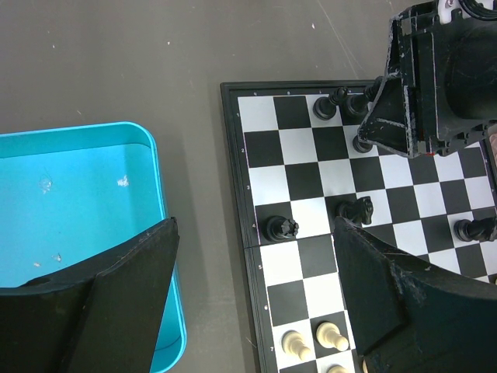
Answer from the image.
For someone standing behind the camera and looking the same way, is the knight to their left or right?
=> right
As the camera sees it, on which side, right or left, is the black rook free to be touched without a sideways swipe also catching the knight?
=> left
